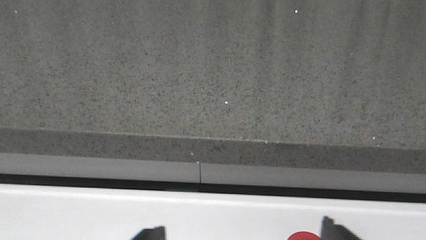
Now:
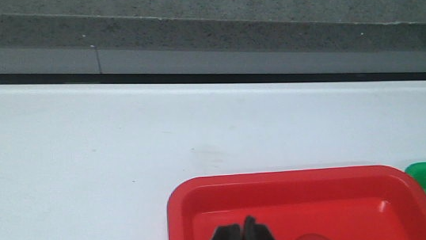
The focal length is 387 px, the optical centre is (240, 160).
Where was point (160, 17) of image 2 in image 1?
[265, 140]
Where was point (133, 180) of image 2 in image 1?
out of view
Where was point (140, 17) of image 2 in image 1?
[247, 139]
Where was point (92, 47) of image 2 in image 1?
[197, 162]
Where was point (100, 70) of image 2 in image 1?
[199, 180]
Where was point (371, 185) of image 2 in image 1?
out of view
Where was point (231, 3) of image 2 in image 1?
[336, 125]
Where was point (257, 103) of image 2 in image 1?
[357, 226]
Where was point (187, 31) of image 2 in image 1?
[290, 153]
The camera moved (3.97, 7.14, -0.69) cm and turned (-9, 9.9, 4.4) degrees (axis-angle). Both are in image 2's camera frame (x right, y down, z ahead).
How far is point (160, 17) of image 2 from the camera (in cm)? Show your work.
Match in image 1: (265, 140)
Lens distortion: small
Corrected for the turn = (265, 140) rotated by (9, -9.9, -4.4) degrees = (194, 78)
Disparity in y = 78 - 17 = 61 px
Pixels from centre = 78 - 160 = -82 px
Depth = (focal length * move down - pixels from centre * move ahead) / disparity = (387 * 7.14 - (-82) * (-0.69)) / 61 = (2763.18 - 56.58) / 61 = 2706.6 / 61 = 44.4 cm
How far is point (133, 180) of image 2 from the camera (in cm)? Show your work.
Match in image 1: out of view, so can't triangulate
Estimated depth ~ 41.7 cm
